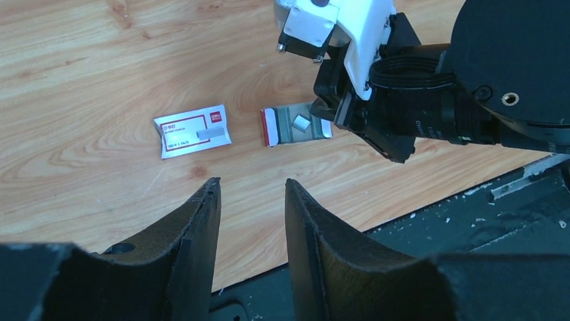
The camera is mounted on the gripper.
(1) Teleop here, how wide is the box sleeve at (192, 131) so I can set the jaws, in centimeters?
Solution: 3.9 centimeters
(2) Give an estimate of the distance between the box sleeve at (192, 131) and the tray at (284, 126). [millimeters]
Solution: 93 millimeters
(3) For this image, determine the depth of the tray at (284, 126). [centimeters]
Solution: 33.4 centimeters
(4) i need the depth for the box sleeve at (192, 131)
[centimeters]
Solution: 30.8 centimeters
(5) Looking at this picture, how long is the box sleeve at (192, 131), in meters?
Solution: 0.063 meters
